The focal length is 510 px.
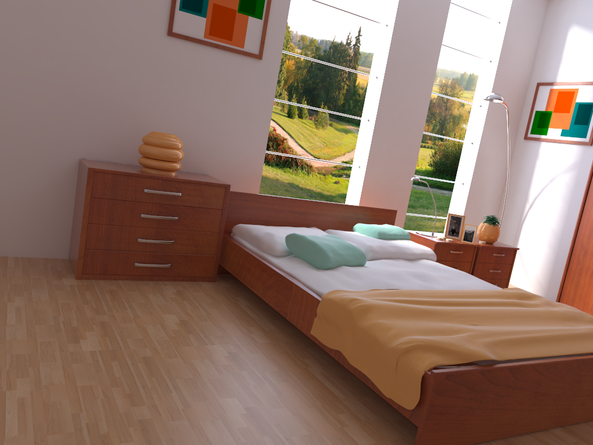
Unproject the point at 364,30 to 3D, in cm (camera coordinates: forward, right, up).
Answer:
(604, 80, 226)

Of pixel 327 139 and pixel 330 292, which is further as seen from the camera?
pixel 327 139

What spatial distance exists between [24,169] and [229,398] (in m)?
1.95

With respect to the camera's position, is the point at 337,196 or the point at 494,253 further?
the point at 337,196

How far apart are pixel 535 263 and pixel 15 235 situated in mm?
4083

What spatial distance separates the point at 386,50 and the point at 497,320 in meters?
2.45

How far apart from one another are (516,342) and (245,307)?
1.41 m

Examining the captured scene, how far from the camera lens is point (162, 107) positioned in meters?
3.23

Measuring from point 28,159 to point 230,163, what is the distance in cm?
123

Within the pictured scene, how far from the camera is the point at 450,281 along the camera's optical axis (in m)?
3.06

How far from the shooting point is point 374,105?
405cm

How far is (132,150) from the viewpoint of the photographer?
320 centimetres

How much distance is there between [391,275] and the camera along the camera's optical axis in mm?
2822

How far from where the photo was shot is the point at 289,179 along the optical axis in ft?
20.0

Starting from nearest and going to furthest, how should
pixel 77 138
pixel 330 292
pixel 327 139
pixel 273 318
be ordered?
pixel 330 292
pixel 273 318
pixel 77 138
pixel 327 139

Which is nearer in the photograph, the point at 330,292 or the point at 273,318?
the point at 330,292

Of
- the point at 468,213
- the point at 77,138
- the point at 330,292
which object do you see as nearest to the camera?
the point at 330,292

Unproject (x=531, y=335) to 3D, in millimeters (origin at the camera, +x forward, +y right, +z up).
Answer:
(2108, 966, -465)

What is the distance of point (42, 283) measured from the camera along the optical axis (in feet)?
8.74

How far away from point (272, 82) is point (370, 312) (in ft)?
6.70

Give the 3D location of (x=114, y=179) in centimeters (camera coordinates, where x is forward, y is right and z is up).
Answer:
(279, -99, 23)

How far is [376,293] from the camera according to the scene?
7.66ft

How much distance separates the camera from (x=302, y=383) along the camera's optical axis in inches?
81.1
